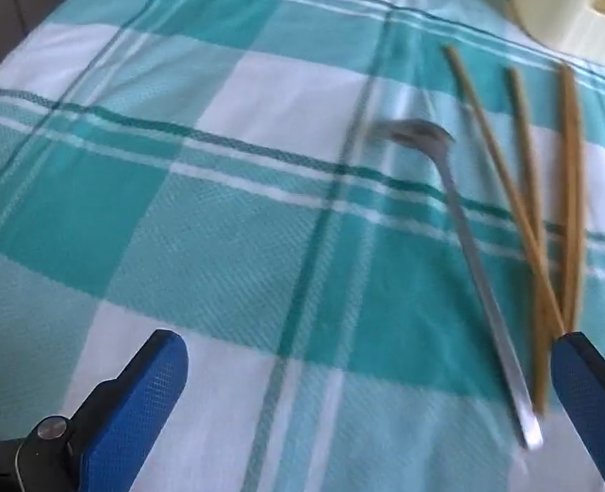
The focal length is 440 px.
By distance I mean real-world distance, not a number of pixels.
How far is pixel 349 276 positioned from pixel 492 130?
0.13m

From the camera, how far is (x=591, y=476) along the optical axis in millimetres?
135

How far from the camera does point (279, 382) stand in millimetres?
157

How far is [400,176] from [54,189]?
0.573 ft

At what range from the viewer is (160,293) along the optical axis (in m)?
0.17

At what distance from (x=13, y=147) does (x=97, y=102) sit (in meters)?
0.06

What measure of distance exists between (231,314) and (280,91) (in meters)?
0.13

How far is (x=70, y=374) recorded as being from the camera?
0.15 metres

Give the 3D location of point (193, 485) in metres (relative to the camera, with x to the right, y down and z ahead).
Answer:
(-0.041, 0.084, 0.135)

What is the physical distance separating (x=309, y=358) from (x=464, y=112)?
0.17m

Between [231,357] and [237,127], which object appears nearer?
[231,357]

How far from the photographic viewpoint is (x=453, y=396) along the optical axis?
0.15 meters

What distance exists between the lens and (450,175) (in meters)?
0.21

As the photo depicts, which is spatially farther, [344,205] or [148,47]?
[148,47]

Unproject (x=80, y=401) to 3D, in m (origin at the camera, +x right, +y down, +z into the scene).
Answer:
(-0.087, 0.061, 0.146)

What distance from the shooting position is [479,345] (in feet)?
0.55

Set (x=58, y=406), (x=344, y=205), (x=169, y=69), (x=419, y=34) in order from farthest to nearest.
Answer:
(x=419, y=34) → (x=169, y=69) → (x=344, y=205) → (x=58, y=406)

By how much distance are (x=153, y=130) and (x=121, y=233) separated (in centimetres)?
6.2

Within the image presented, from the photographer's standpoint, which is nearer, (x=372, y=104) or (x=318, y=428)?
(x=318, y=428)

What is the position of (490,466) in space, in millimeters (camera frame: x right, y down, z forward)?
(68, 86, 140)

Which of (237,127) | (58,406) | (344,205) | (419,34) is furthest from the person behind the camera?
(419,34)

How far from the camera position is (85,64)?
0.790 ft

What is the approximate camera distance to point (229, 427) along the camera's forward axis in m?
0.15
